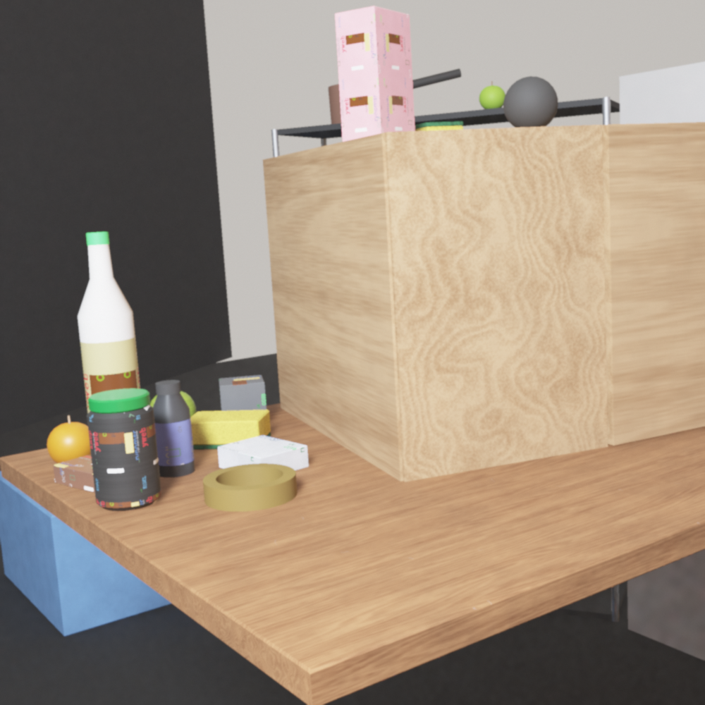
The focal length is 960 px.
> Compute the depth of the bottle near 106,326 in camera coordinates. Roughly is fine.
1.33 metres.
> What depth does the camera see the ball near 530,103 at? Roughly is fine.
1.16 metres.
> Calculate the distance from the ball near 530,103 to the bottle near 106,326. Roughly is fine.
0.64 metres.
